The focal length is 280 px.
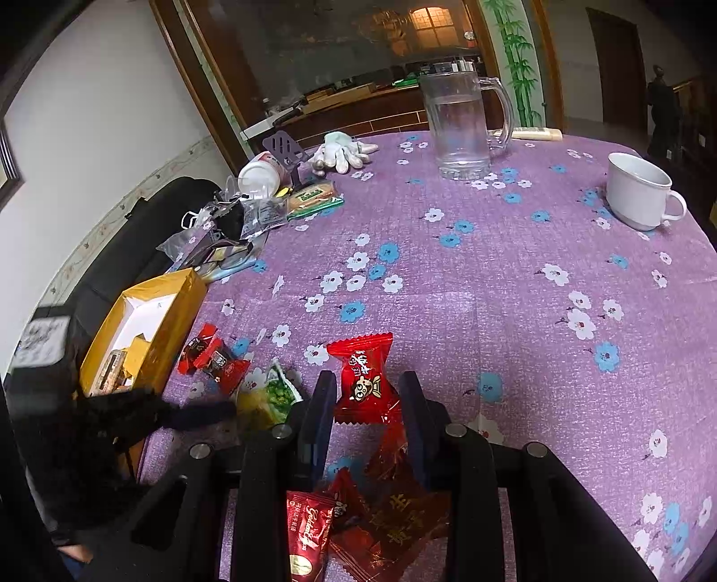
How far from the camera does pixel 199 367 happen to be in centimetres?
22.6

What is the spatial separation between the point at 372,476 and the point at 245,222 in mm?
372

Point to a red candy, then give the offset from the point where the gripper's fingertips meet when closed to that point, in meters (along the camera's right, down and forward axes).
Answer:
(365, 381), offset (-0.001, -0.004, -0.011)

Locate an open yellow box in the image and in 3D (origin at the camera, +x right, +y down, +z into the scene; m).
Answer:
[179, 308], at (-0.224, 0.001, 0.277)

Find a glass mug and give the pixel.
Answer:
[461, 125]

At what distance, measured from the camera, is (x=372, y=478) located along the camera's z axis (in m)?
0.128

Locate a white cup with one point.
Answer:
(641, 192)

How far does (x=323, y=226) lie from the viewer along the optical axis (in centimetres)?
33.2

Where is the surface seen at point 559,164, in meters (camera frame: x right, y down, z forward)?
(0.281, -0.207, 0.286)

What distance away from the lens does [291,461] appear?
6.9cm

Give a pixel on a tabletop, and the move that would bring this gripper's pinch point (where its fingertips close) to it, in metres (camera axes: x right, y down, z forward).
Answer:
[493, 278], offset (0.102, -0.060, 0.076)

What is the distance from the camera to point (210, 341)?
251 millimetres

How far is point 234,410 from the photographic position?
0.177 m

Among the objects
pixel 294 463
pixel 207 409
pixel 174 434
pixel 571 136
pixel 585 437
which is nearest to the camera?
pixel 294 463

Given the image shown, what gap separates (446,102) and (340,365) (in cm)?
32.1

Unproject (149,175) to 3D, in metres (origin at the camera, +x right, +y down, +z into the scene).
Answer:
(-1.241, -0.764, 1.084)

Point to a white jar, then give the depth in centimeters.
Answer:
[260, 175], 44.6 centimeters

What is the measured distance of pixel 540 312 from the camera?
17.0 cm

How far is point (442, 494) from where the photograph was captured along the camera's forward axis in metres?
0.097

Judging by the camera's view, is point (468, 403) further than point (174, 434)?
No

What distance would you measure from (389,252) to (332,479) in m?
0.204

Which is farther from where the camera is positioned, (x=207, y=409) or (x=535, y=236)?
(x=535, y=236)

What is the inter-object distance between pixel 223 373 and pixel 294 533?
15.0 cm
